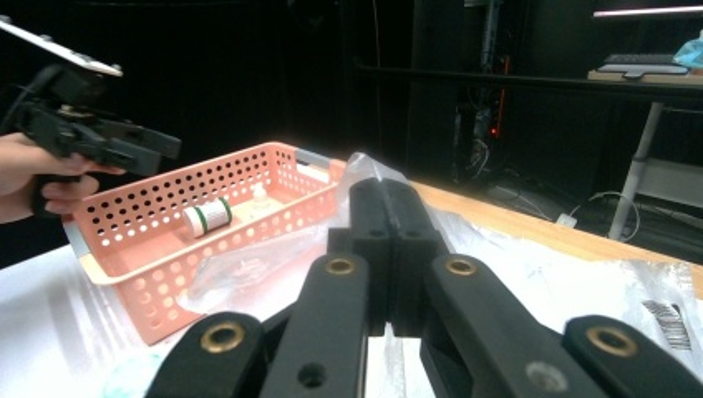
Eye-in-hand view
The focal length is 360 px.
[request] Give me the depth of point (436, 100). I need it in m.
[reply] Point (436, 100) sits about 1.550m away.
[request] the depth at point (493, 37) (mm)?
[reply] About 1810mm.
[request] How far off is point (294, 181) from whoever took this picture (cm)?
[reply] I'd say 56.0cm.
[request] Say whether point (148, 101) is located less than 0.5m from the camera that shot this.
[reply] no
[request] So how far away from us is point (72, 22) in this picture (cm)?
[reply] 86.4cm.
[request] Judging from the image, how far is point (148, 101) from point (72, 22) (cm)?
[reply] About 24.3cm, straight-line.
